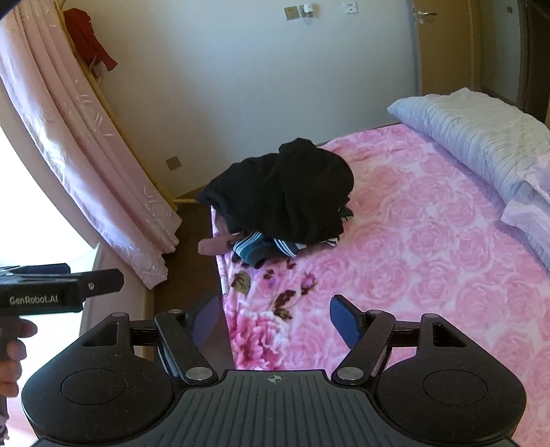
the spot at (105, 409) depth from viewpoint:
3.5 cm
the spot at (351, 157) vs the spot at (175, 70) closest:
the spot at (351, 157)
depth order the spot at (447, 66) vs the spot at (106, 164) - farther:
the spot at (447, 66)
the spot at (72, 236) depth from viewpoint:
85.2 cm
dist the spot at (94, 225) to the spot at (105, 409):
120.0 cm
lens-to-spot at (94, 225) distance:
93.4 cm
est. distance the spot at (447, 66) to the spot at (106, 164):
239.7 cm
